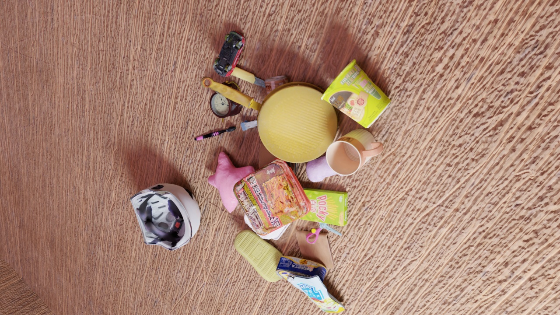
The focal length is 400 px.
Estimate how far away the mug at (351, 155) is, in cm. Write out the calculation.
Opposite edges: (330, 167), (373, 135)
Real span ≈ 12.2 cm
Apparent span = √((373 − 330)² + (167 − 135)²) = 54 px
Distance from the camera = focal length × real span / apparent span = 400 × 12.2 / 54 = 90.4 cm
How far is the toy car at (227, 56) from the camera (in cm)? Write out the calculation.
Opposite edges: (238, 33), (220, 75)
Real span ≈ 12.2 cm
Apparent span = √((238 − 220)² + (75 − 33)²) = 46 px
Distance from the camera = focal length × real span / apparent span = 400 × 12.2 / 46 = 106.1 cm
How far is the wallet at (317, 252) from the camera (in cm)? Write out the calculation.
Opposite edges: (326, 233), (327, 269)
Real span ≈ 10.3 cm
Apparent span = √((327 − 326)² + (269 − 233)²) = 36 px
Distance from the camera = focal length × real span / apparent span = 400 × 10.3 / 36 = 114.4 cm
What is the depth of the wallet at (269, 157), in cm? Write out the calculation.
Opposite edges: (258, 159), (296, 164)
Real span ≈ 10.6 cm
Apparent span = √((296 − 258)² + (164 − 159)²) = 38 px
Distance from the camera = focal length × real span / apparent span = 400 × 10.6 / 38 = 111.6 cm
